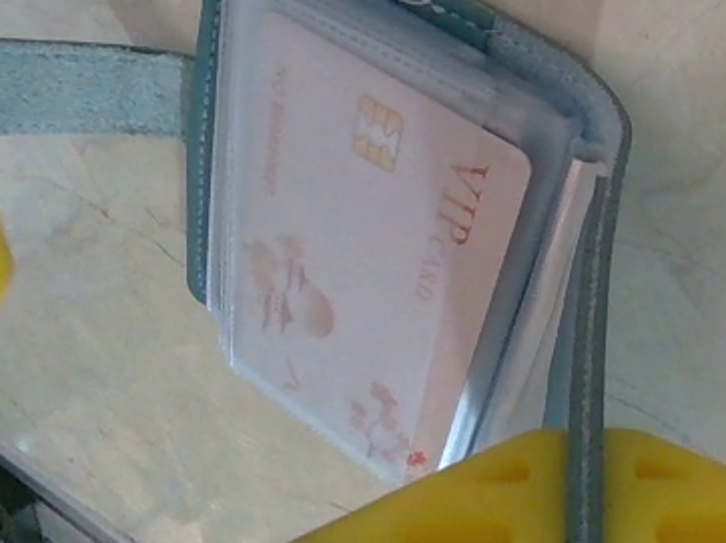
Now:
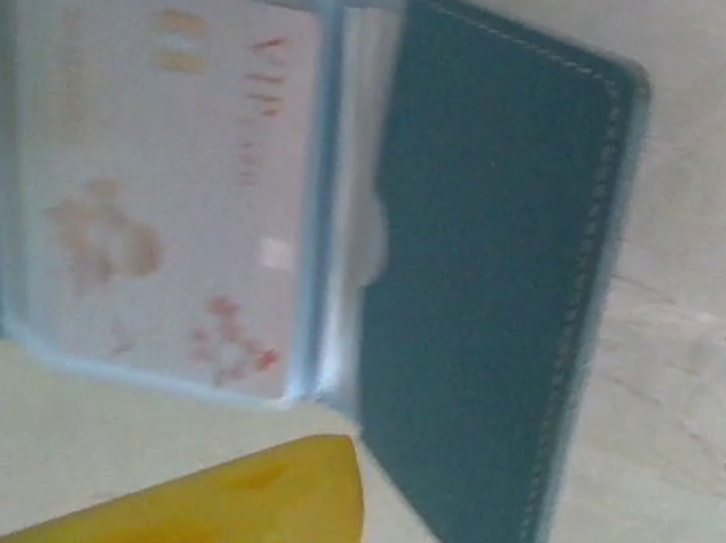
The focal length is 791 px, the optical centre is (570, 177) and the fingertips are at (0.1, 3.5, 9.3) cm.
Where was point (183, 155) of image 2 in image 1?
[366, 242]
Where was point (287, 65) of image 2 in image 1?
[483, 198]
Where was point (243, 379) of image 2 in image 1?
[393, 464]
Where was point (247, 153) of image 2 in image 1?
[429, 270]
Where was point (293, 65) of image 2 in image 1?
[489, 201]
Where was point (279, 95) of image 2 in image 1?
[469, 226]
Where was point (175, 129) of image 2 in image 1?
[363, 215]
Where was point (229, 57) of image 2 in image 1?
[424, 167]
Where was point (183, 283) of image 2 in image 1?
[350, 358]
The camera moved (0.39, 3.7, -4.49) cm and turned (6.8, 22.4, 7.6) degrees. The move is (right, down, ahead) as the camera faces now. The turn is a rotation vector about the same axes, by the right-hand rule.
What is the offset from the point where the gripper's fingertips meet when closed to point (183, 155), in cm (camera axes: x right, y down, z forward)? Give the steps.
Same point in image 1: (366, 242)
Lens distortion: small
Without the rotation = (366, 242) rotated by (-6.8, -22.4, -7.6) degrees = (-11, 420)
Disparity in y = 420 − 155 = 265 px
Pixels from centre = 420 − 177 = 243 px
Depth = (focal length × move down − pixels from centre × move ahead) / disparity = (791 × 3.7 − 243 × (-4.49)) / 265 = (2926.7 − (-1091.07)) / 265 = 4017.77 / 265 = 15.2 cm
Right of the camera = (x − centre x) × depth / focal length = (183 − 570) × 15.2 / 791 = -7.4 cm
Down from the camera = (y − centre y) × depth / focal length = (155 − 177) × 15.2 / 791 = -0.4 cm
From the fingertips = (right, down, depth) − fingertips = (-7.4, -0.4, 15.2) − (0.1, 3.5, 9.3) = (-7.5, -3.9, 5.9) cm
Between the fingers? no
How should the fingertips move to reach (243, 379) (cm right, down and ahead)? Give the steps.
Same point in image 1: (393, 464)
Lens distortion: small
Without the rotation = (393, 464) rotated by (-6.8, -22.4, -7.6) degrees = (54, 693)
Disparity in y = 693 − 379 = 314 px
Pixels from centre = 693 − 177 = 516 px
Depth = (focal length × move down − pixels from centre × move ahead) / disparity = (791 × 3.7 − 516 × (-4.49)) / 314 = (2926.7 − (-2316.84)) / 314 = 5243.54 / 314 = 16.7 cm
Right of the camera = (x − centre x) × depth / focal length = (243 − 570) × 16.7 / 791 = -6.9 cm
Down from the camera = (y − centre y) × depth / focal length = (379 − 177) × 16.7 / 791 = 4.3 cm
From the fingertips = (right, down, depth) − fingertips = (-6.9, 4.3, 16.7) − (0.1, 3.5, 9.3) = (-7.0, 0.8, 7.4) cm
Between the fingers? no
